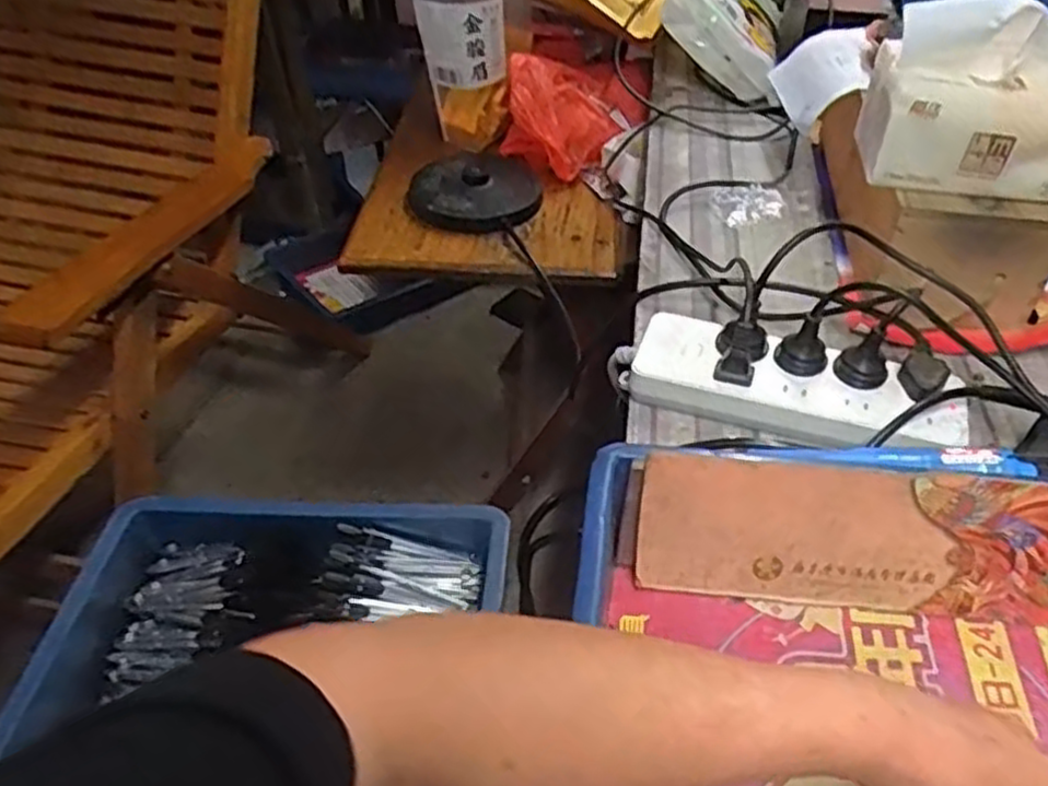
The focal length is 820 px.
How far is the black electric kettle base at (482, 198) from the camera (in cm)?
93.5
